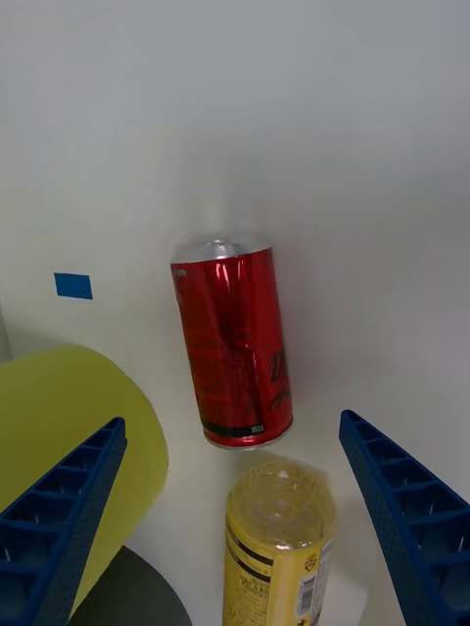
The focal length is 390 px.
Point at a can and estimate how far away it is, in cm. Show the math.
Location: (233, 345)
Edges: (187, 351), (282, 335)
Span in pixels = sqrt((282 - 187)^2 + (351 - 335)^2) = 96 px
True span: about 4.9 cm
Depth = focal length * true span / span in pixels = 390 * 4.9 / 96 = 19.9 cm
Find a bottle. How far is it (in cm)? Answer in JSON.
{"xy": [274, 548], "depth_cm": 19.3}
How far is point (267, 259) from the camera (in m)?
0.188
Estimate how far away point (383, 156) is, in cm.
17.5
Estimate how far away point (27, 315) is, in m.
0.330
